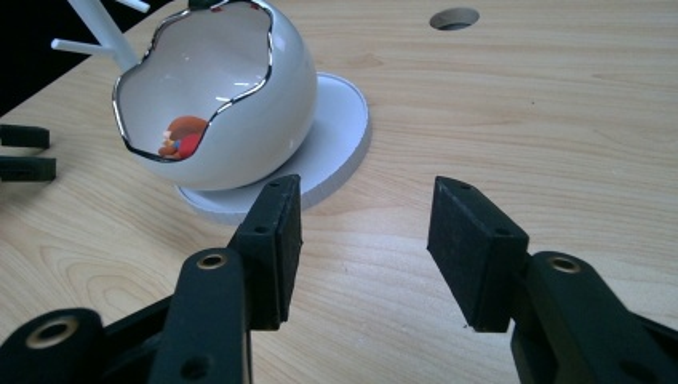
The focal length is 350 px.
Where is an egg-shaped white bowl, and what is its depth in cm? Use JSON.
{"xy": [224, 71], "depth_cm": 27.3}
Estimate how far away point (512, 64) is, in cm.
29.0
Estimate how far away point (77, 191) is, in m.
0.32
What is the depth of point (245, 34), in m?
0.25
